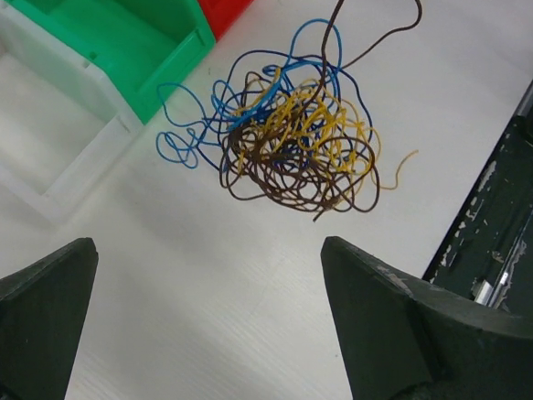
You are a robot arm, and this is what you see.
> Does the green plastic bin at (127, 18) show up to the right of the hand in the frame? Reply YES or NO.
NO
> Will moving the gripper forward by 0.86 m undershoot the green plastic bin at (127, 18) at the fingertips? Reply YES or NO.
NO
